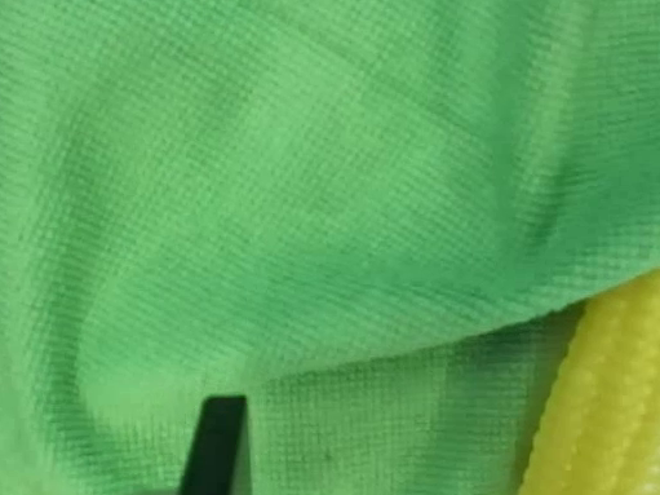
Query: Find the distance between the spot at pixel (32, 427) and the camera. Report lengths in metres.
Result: 0.194 m
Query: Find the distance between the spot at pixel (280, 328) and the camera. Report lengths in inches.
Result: 7.2 in
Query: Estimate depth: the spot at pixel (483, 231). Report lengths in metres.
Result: 0.190 m
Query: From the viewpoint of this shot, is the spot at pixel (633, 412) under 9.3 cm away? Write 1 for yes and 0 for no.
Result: 0
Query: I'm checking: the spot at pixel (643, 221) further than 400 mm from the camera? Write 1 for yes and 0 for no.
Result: 0
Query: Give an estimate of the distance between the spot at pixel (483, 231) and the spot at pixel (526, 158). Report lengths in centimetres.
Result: 1.8 cm
